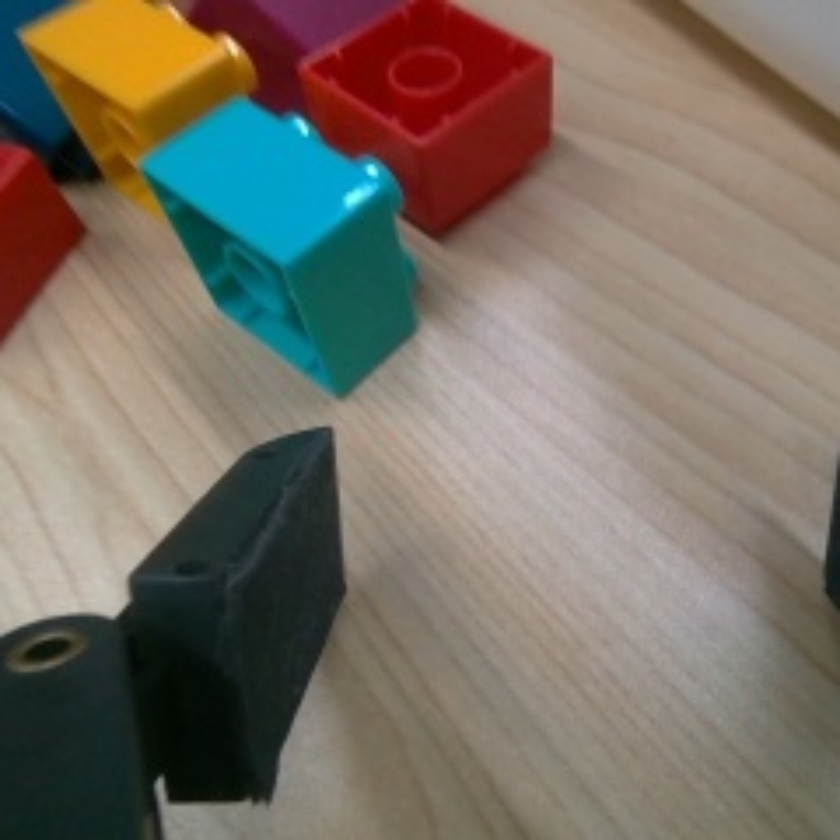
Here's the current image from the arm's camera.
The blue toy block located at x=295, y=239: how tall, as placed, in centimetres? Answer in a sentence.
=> As it sits, the blue toy block located at x=295, y=239 is 3.1 cm tall.
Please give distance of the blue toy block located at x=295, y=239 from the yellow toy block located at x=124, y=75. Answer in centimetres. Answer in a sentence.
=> The distance of the blue toy block located at x=295, y=239 from the yellow toy block located at x=124, y=75 is about 4.8 cm.
